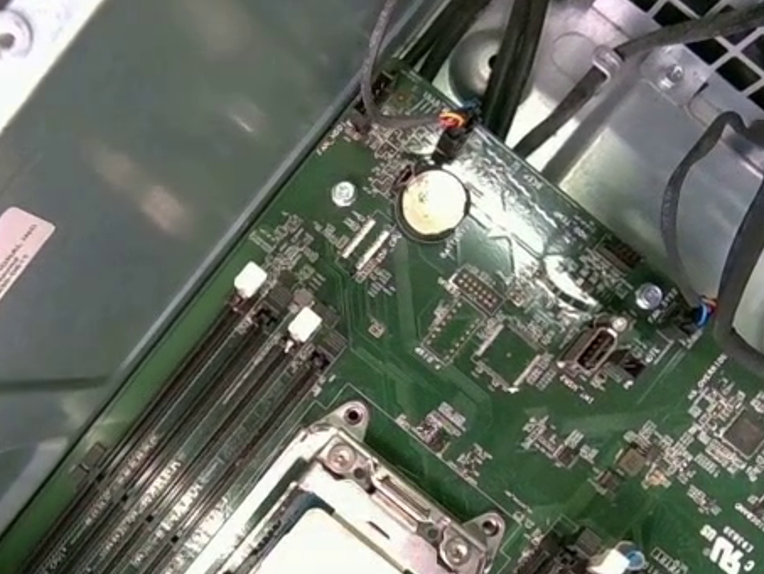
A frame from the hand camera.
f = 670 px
Quick one: depth of the round coin battery in cm?
Roughly 20.3 centimetres
Depth to the green board, please. I need it in cm.
Roughly 21.0 centimetres
Does the round coin battery have a width larger than 5 centimetres? (Y/N)
N
